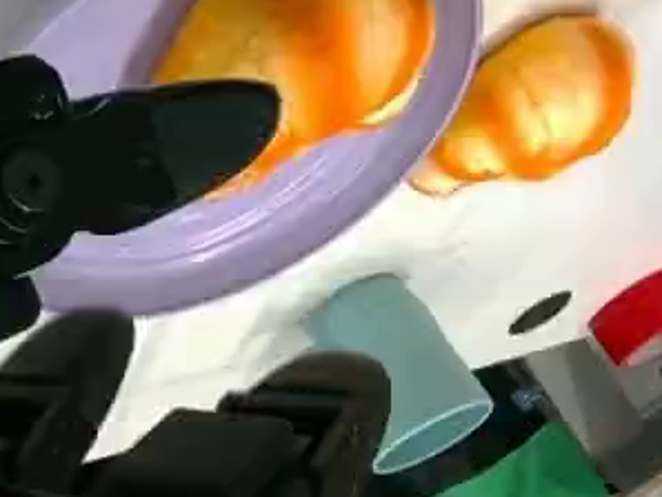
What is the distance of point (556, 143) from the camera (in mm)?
388

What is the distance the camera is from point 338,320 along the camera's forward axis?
0.50 meters

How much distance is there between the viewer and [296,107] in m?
0.28

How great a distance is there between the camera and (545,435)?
122.6 cm

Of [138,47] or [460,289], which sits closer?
[138,47]

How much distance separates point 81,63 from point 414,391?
0.27 meters

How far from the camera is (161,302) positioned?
363mm

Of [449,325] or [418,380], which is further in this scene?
[449,325]

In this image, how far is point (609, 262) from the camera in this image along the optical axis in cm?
72.1

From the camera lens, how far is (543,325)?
77.1cm

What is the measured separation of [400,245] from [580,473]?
0.84 metres

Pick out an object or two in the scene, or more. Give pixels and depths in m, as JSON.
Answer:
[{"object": "plate", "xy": [223, 227], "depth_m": 0.376}, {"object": "mug", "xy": [405, 367], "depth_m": 0.475}]

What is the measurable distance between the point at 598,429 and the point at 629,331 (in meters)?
1.65

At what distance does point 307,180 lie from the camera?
1.247 ft

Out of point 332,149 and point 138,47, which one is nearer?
point 138,47

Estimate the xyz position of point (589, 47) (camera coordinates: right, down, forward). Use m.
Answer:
(0.103, -0.080, 0.379)

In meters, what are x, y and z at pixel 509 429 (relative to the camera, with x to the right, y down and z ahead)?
(0.247, 0.253, 1.226)

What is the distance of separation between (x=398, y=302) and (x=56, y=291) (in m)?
0.23
